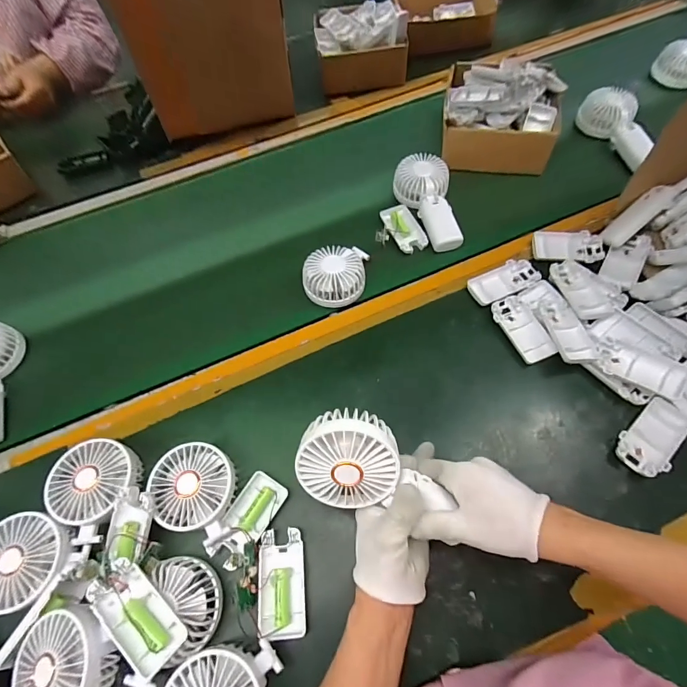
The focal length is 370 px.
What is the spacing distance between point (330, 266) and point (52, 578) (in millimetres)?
452

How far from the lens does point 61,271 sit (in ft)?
2.27

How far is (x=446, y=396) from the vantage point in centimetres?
45.6

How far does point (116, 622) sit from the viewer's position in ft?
1.01

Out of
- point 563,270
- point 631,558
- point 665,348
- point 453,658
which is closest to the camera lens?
point 631,558

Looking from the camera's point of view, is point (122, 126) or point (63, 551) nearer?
point (63, 551)

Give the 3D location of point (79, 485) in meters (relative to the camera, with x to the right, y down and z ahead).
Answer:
(-0.275, 0.150, 0.377)

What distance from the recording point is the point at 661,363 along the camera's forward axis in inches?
16.99

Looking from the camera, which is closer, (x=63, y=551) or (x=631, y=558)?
(x=631, y=558)

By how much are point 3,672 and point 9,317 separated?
1.989ft

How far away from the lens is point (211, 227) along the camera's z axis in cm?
72.6

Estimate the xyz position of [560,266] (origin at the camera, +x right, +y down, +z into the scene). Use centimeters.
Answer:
(30.0, -10.4, 51.4)

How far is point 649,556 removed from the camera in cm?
26.4

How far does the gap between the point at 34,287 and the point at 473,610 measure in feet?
2.85

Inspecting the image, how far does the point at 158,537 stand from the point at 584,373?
0.52 meters

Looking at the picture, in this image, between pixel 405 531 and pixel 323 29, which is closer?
pixel 405 531

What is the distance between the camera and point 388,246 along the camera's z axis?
0.57 metres

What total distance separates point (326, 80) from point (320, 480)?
81.5 cm

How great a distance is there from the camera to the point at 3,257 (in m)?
0.67

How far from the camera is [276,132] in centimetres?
76.1

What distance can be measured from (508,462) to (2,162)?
3.061ft

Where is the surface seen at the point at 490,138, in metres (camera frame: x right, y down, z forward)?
(0.242, -0.334, 0.625)

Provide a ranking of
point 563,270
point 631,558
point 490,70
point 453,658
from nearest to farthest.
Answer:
point 631,558 < point 453,658 < point 563,270 < point 490,70
